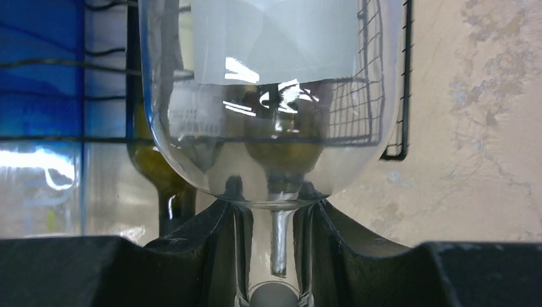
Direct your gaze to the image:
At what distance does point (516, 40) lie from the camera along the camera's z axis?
32.5cm

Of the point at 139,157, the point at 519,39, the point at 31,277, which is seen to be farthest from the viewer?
the point at 519,39

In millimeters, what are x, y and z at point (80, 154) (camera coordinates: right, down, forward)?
(-179, -3, 251)

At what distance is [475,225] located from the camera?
325 mm

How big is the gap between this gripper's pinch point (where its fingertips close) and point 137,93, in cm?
12.7

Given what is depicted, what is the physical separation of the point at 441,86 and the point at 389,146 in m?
0.092

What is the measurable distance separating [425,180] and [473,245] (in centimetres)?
31.4

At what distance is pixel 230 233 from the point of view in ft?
0.321

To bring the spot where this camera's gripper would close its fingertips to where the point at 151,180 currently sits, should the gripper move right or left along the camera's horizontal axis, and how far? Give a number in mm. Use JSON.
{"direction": "left", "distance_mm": 93}

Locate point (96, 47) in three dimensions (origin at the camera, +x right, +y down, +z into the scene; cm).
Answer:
(-16.3, -9.9, 24.8)

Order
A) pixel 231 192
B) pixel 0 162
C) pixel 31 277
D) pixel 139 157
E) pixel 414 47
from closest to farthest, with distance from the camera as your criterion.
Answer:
pixel 31 277
pixel 231 192
pixel 139 157
pixel 0 162
pixel 414 47

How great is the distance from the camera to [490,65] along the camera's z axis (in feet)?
1.052

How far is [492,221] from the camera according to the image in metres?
0.328

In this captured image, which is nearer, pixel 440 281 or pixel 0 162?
pixel 440 281

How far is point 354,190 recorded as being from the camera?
0.298 meters

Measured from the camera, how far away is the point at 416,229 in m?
0.312

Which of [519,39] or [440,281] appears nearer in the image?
[440,281]

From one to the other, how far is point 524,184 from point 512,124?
0.247 ft

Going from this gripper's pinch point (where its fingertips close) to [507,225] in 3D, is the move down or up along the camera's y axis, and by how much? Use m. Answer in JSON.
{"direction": "down", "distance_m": 0.056}

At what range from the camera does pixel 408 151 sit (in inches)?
12.07

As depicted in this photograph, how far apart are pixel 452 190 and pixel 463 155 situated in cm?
4.2

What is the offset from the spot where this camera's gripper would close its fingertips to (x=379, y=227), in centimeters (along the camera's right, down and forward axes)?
(11.6, 5.1, 15.6)

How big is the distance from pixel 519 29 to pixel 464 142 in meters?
0.151

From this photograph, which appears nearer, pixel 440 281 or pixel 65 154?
pixel 440 281

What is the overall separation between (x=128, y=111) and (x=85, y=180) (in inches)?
3.95

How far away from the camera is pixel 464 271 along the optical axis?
0.102 feet

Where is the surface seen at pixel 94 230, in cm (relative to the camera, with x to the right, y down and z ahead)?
(-17.0, 6.9, 25.7)
